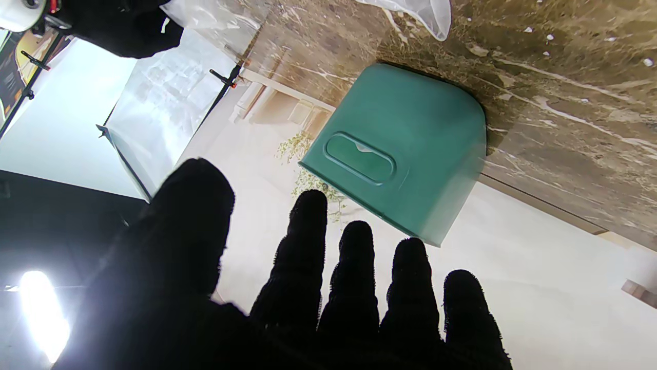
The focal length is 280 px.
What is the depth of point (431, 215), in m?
0.276
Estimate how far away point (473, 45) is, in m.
0.209
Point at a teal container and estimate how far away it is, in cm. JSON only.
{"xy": [398, 150], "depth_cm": 26.5}
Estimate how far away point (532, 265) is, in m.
0.493
